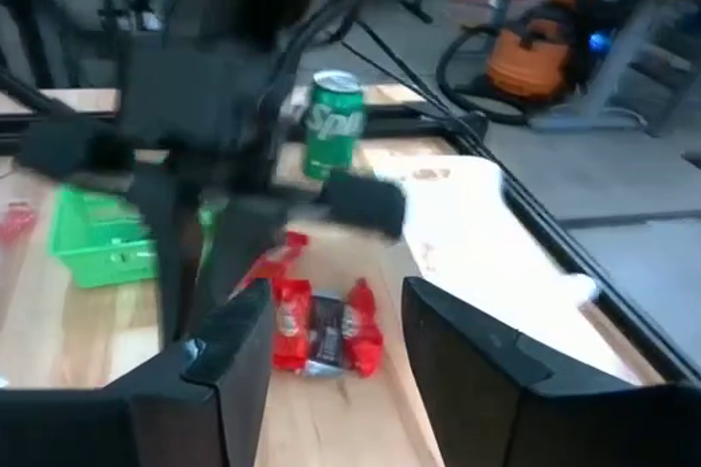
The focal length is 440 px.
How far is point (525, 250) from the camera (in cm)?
40.5
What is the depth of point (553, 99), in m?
2.76
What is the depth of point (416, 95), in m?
0.74
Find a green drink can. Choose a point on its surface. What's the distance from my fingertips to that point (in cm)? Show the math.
Where the fingertips would meet: pixel (347, 299), depth ≈ 10.9 cm
Green drink can: pixel (337, 109), depth ≈ 46.9 cm
Ahead = object depth - fingertip depth = 46.9 - 10.9 = 36.0 cm
Right of the fingertips ≈ 2.4 cm
Down from the fingertips ≈ -14.3 cm
Distance = sqrt(ahead^2 + right^2 + down^2) = sqrt(36.0^2 + 2.4^2 + (-14.3)^2) = 38.8 cm
